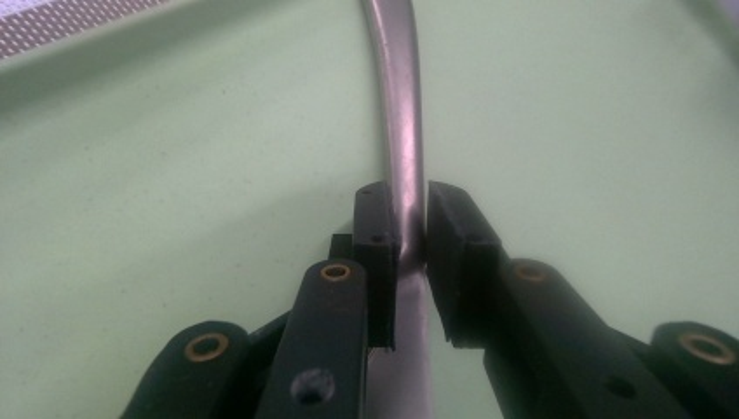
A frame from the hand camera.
distance to pixel column 548, row 123 minus distance to pixel column 499, row 364	85 mm
estimated depth of the metal knife at column 403, row 131	110 mm
range to pixel column 459, row 126	138 mm
